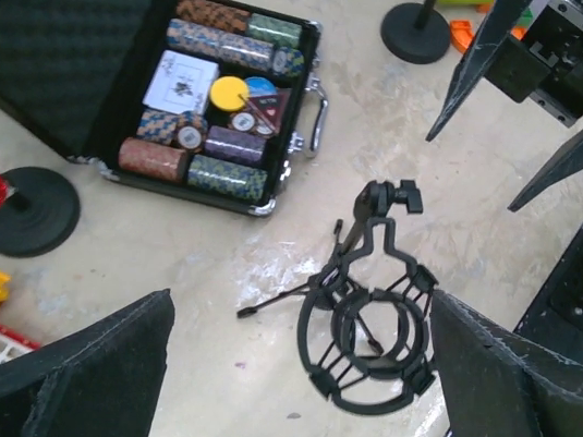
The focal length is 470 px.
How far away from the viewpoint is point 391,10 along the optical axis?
71.0 centimetres

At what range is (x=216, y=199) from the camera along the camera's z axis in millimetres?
552

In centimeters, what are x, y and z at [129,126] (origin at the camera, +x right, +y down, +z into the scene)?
(-19.3, -11.0, 57.7)

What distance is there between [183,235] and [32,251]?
162 mm

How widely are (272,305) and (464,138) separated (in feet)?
1.177

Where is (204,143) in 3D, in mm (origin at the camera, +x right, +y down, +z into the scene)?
(-104, -91, 578)

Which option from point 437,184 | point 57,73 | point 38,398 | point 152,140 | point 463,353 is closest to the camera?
point 38,398

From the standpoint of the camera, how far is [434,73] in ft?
2.260

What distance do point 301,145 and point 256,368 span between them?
271 millimetres

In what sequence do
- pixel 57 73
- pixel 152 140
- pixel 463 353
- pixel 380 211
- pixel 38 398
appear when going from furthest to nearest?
pixel 152 140 → pixel 57 73 → pixel 380 211 → pixel 463 353 → pixel 38 398

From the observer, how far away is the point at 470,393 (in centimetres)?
10.5

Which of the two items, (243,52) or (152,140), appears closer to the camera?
(152,140)

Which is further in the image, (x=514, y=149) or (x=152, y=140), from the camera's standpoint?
(x=514, y=149)

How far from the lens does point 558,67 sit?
1.052 ft

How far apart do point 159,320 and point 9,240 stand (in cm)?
47.9

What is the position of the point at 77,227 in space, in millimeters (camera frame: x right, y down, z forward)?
(-246, 10, 560)

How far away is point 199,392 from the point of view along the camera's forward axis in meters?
0.502

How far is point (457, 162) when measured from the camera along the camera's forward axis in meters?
0.634

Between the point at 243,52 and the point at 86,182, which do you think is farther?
the point at 243,52

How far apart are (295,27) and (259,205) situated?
0.263 meters

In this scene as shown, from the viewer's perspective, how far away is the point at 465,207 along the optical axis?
0.609 metres

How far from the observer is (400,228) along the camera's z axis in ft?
1.936

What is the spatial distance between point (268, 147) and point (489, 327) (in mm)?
499
